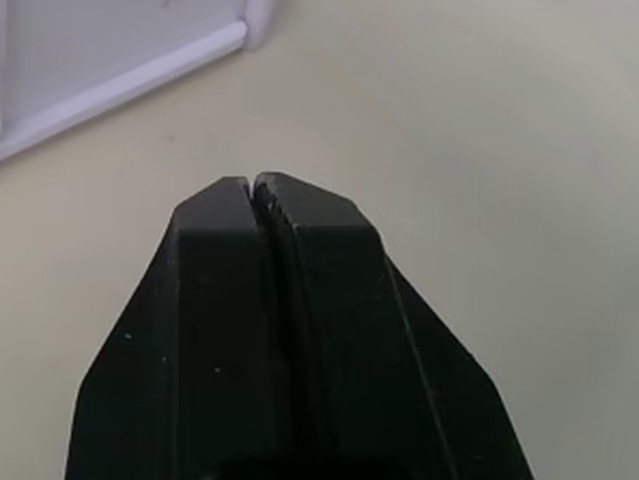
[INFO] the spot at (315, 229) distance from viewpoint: 7.8 cm
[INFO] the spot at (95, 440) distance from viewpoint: 6.2 cm
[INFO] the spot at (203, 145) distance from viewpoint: 27.1 cm
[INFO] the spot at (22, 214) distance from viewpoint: 23.2 cm
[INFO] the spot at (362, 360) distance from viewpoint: 6.8 cm
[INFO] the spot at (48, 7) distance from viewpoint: 21.4 cm
